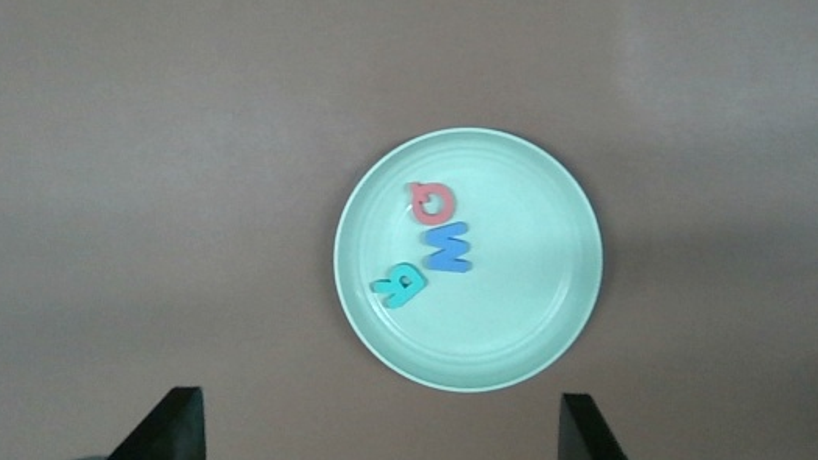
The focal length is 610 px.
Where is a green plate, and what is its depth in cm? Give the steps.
Pixel: (475, 328)
Opposite edges: (374, 353), (562, 165)
Size in pixels = sqrt((562 - 374)^2 + (353 - 165)^2) = 266 px
Real size: about 20.0 cm
Depth = focal length * real size / size in pixels = 610 * 20.0 / 266 = 45.9 cm
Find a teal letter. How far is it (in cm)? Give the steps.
Pixel: (404, 281)
Opposite edges: (385, 296), (418, 270)
Size in pixels = sqrt((418 - 385)^2 + (296 - 270)^2) = 42 px
Real size: about 3.3 cm
Depth = focal length * real size / size in pixels = 610 * 3.3 / 42 = 47.9 cm
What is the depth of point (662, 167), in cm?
46.9
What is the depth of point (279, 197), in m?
0.482
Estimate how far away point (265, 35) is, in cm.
47.5
